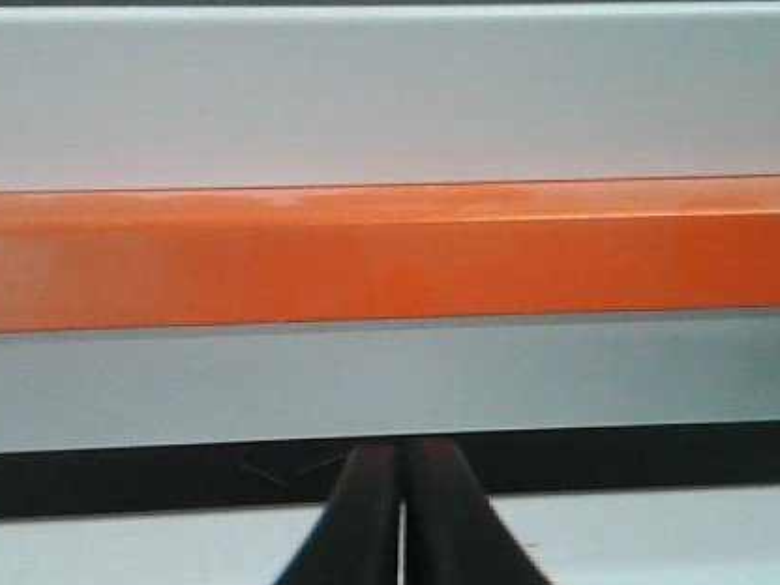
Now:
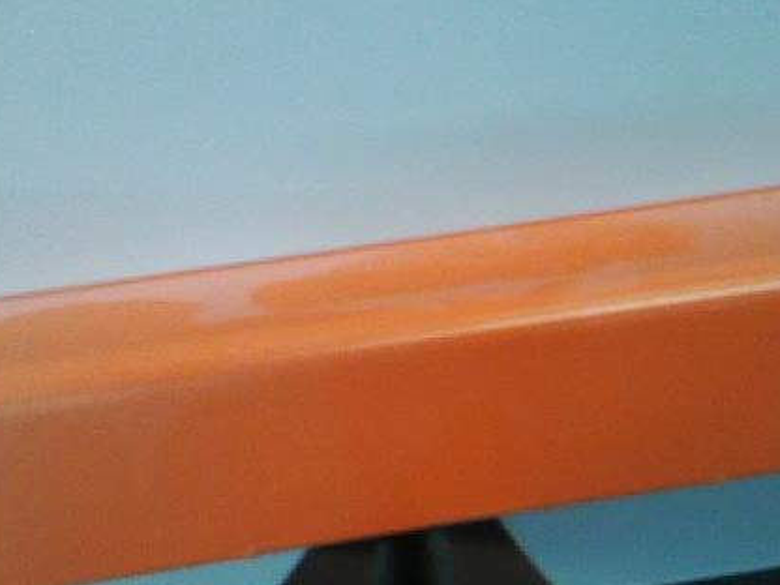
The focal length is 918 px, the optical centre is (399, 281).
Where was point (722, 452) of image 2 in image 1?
[538, 296]
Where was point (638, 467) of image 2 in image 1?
[493, 298]
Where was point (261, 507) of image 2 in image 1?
[296, 292]
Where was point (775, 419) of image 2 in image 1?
[566, 281]
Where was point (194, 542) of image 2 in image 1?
[259, 308]
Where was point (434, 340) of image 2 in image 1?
[394, 217]
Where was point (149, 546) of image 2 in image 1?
[235, 307]
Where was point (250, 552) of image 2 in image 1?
[287, 316]
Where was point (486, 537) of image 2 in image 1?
on the gripper
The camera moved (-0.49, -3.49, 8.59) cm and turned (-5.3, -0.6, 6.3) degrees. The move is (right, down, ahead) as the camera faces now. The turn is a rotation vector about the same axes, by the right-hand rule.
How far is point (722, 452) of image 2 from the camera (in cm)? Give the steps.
Same point in image 1: (538, 296)
Lens distortion: small
Without the rotation = (538, 296) rotated by (5.3, 0.6, -6.3) degrees = (544, 195)
Disparity in y = 195 - 452 = -257 px
Pixels from centre = 195 - 281 = -86 px
Depth = (focal length · move down - pixels from centre · move ahead) / disparity = (918 · (-3.49) - (-86) · 8.59) / (-257) = (-3203.82 - (-738.74)) / (-257) = -2465.08 / (-257) = 9.6 cm
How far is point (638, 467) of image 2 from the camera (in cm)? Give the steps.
Same point in image 1: (493, 298)
Lens distortion: small
Without the rotation = (493, 298) rotated by (5.3, 0.6, -6.3) degrees = (500, 202)
Disparity in y = 202 - 467 = -265 px
Pixels from centre = 202 - 281 = -79 px
Depth = (focal length · move down - pixels from centre · move ahead) / disparity = (918 · (-3.49) - (-79) · 8.59) / (-265) = (-3203.82 - (-678.61)) / (-265) = -2525.21 / (-265) = 9.5 cm
